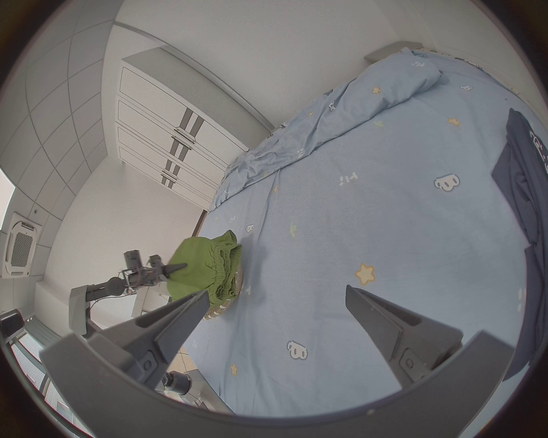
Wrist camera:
[INFO] depth at the spot at pixel (292, 315): 283 mm.
[INFO] the spot at pixel (164, 205) distance to camera: 2151 mm.
[INFO] depth reading for the spot at pixel (317, 353): 205 mm.
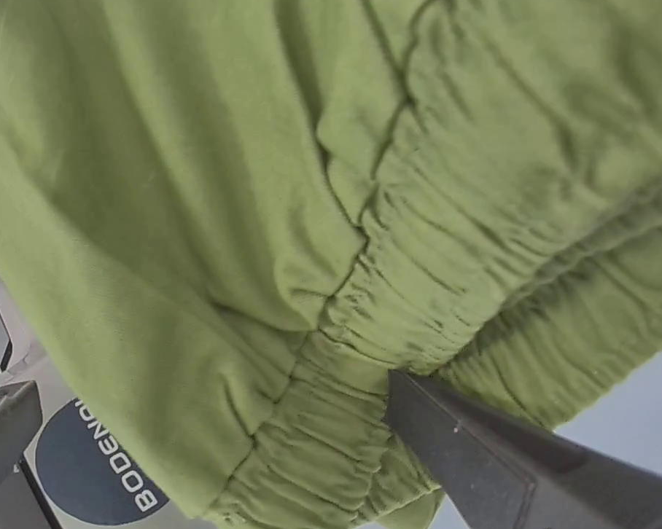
[INFO] depth at the spot at pixel (51, 380): 176 mm.
[INFO] the spot at pixel (5, 444) distance to camera: 59 mm.
[INFO] depth reading for the spot at pixel (152, 492): 156 mm.
